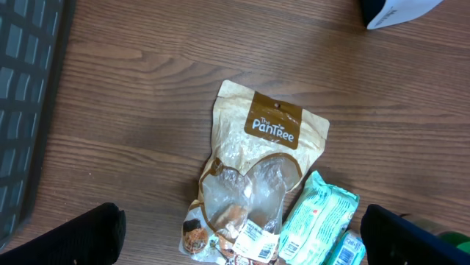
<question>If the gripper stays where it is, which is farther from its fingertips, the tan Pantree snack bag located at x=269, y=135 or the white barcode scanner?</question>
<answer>The white barcode scanner</answer>
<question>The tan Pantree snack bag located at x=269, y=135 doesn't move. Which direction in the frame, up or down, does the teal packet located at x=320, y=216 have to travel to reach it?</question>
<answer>Up</answer>
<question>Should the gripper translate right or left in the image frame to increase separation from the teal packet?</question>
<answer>Left</answer>
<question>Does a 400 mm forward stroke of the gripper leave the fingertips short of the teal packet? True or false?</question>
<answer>False</answer>
